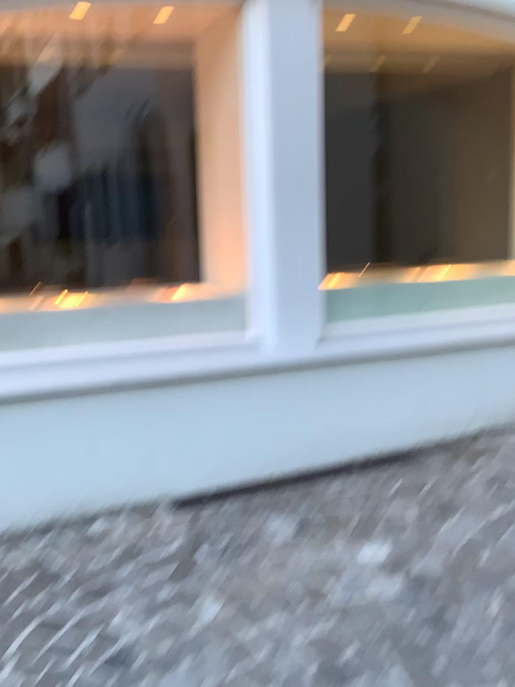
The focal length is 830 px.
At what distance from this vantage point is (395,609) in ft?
7.16

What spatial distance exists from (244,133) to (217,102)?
202 mm

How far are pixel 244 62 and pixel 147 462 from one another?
1.55 metres

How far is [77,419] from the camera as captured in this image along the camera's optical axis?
2916 mm

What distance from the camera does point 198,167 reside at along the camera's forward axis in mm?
3319

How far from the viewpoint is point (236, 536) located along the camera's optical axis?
2.75 meters

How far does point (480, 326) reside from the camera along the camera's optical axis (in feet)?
11.6

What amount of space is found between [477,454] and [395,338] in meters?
0.58

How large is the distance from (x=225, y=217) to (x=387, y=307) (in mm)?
753

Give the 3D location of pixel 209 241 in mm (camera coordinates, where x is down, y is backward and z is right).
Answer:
(-417, -3369, -196)

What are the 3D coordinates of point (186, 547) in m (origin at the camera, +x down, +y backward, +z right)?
(0.66, -2.67, -0.23)

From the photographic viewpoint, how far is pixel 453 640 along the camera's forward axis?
2.05 metres

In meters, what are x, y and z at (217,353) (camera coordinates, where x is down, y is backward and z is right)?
(0.04, -3.12, -0.15)

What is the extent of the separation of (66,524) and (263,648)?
102 centimetres

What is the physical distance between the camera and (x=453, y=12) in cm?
337

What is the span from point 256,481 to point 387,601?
3.44ft

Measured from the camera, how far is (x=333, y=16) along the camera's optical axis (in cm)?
322

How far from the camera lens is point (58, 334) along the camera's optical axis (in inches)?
114
